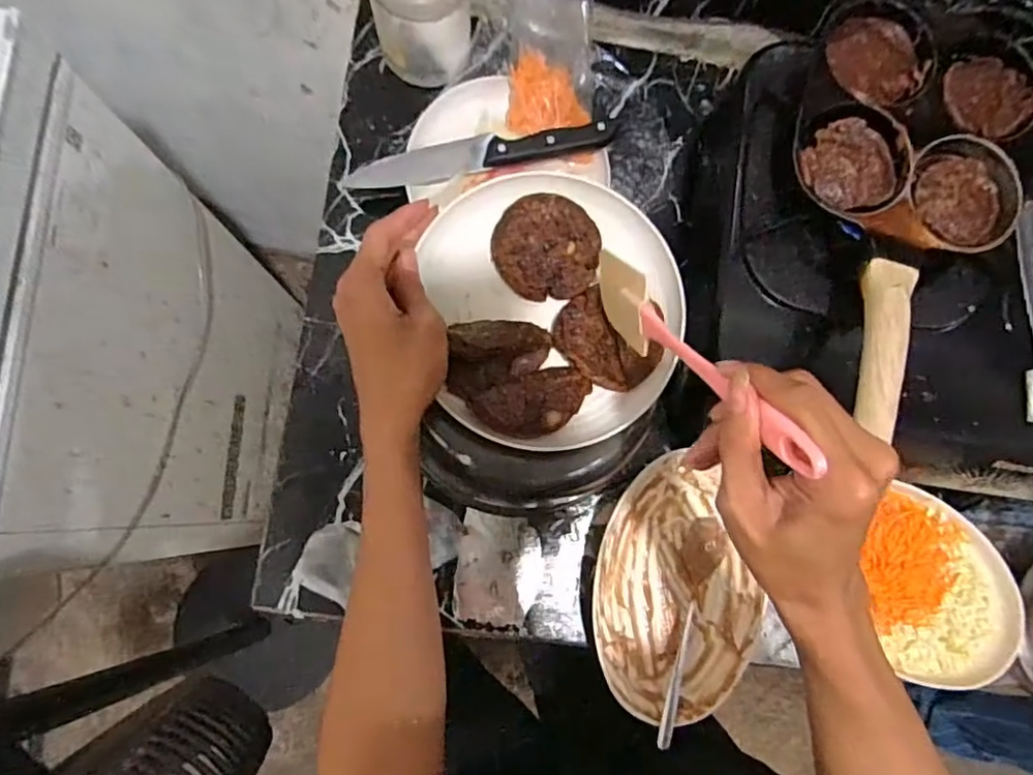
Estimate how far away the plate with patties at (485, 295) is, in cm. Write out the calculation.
Edges: (548, 170), (548, 452)
Physical size ≈ 19.9 cm
Apparent size = 452 - 170 = 282 px
Focal length ≈ 610 px
Distance = focal length * physical size / apparent size = 610 * 19.9 / 282 = 43.0 cm
